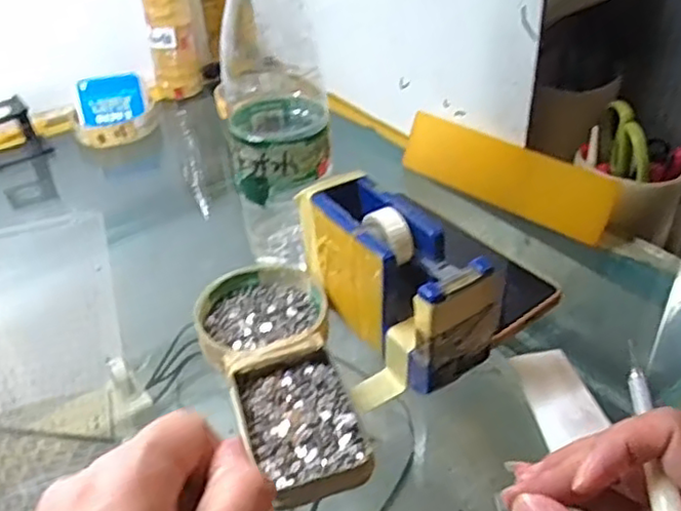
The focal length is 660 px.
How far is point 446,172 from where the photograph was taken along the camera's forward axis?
21.99 inches

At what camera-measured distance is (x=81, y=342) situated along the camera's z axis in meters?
0.435

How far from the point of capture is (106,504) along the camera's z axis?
0.611 feet

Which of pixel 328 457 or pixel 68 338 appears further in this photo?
pixel 68 338

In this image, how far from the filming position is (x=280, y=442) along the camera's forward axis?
351 mm

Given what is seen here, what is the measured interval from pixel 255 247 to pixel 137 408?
19.3cm

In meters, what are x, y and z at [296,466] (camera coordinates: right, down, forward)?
(-0.022, 0.108, 0.341)

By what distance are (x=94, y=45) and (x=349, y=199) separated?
0.577m

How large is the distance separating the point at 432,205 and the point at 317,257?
22.4 centimetres

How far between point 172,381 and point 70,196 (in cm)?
23.0

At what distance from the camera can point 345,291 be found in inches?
16.29

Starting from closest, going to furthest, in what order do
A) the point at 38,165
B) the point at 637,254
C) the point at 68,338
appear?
1. the point at 68,338
2. the point at 637,254
3. the point at 38,165

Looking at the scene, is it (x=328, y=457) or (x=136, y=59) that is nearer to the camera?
(x=328, y=457)

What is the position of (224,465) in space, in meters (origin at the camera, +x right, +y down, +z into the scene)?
(-0.038, 0.069, 0.220)

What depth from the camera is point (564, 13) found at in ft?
1.727

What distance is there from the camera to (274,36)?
745 mm

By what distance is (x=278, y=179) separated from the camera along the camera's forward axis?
419 mm

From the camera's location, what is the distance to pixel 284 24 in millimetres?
725

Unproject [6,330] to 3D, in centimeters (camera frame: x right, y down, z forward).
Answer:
(-22.4, 5.1, 45.0)

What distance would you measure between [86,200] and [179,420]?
0.549 metres

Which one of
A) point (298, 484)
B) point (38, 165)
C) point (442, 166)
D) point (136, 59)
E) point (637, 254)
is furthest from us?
point (136, 59)

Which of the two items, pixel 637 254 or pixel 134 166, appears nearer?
pixel 637 254

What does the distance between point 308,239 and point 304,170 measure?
0.044 metres
